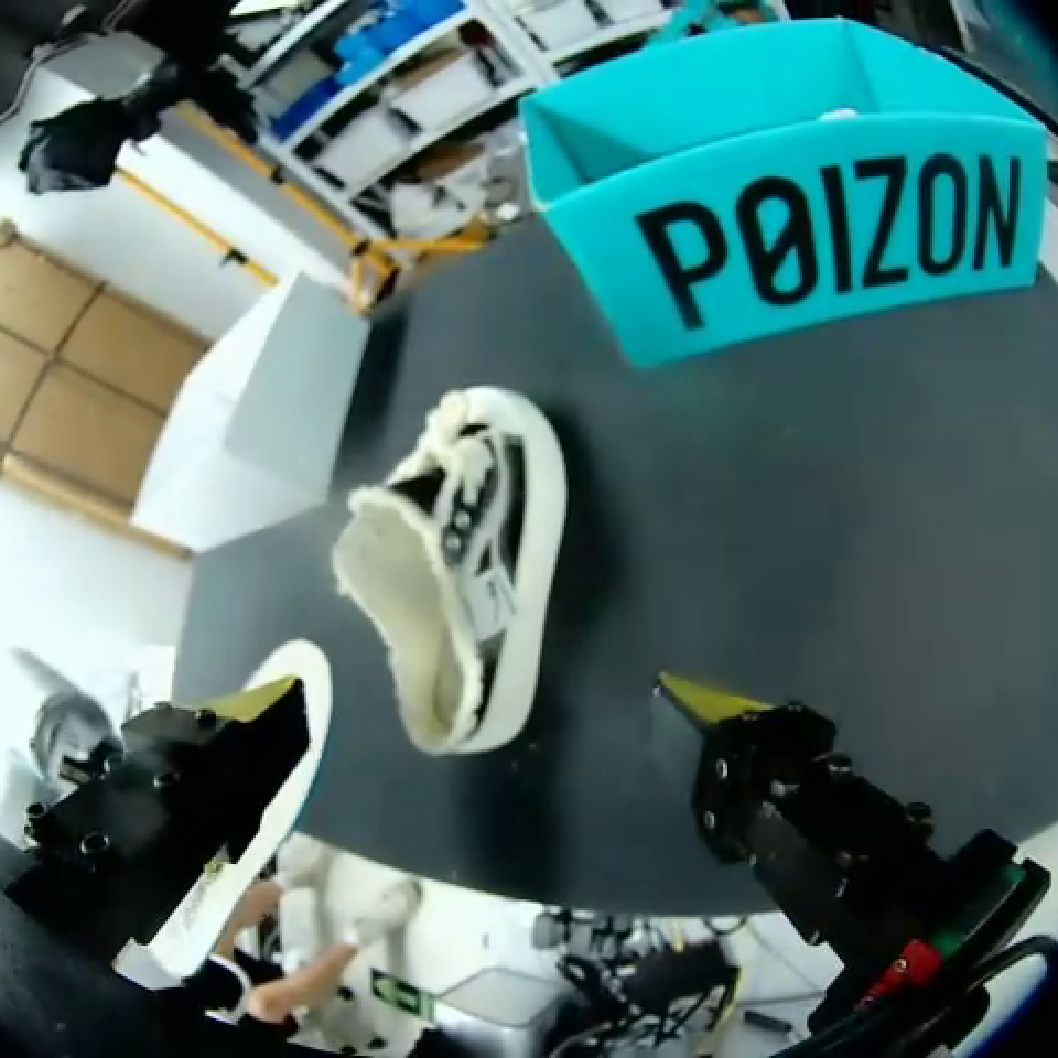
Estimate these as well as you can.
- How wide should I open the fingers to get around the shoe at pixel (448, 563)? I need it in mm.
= 141
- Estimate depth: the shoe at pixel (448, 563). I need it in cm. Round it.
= 24
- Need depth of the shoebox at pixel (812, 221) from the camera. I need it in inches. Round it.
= 7
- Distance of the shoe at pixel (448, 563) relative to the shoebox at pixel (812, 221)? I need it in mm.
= 295
